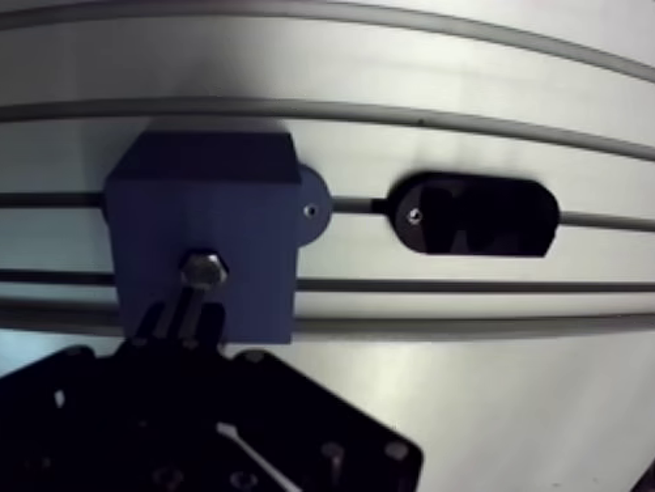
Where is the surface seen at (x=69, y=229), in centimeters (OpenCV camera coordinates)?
(-14.2, -1.0, 25.1)

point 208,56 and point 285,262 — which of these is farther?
point 208,56

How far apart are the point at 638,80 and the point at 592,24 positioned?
4.9cm

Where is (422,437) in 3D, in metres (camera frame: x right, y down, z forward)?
(0.073, 0.141, 0.348)

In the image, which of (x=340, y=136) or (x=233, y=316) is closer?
(x=233, y=316)

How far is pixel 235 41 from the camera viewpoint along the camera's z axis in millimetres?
218

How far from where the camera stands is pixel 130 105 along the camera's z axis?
22.9cm

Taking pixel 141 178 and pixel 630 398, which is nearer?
pixel 141 178

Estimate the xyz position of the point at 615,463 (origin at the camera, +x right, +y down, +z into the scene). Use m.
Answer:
(0.301, 0.217, 0.417)

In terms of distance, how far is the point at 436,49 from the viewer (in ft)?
0.76

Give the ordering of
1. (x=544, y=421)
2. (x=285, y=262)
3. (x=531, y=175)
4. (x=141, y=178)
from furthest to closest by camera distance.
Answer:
(x=544, y=421) > (x=531, y=175) > (x=285, y=262) > (x=141, y=178)

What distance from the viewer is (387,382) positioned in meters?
0.32

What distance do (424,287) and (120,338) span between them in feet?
0.60

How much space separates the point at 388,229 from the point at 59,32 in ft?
0.66

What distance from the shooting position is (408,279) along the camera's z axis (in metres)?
0.29

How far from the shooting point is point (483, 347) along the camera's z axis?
1.023 feet

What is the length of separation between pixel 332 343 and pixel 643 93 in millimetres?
248

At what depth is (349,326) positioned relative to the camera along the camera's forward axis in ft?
0.98

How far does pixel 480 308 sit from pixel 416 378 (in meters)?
0.06

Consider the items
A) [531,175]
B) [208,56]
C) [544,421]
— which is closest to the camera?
[208,56]

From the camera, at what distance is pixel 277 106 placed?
9.50 inches

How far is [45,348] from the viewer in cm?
27.2

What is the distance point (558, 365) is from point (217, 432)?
306 mm
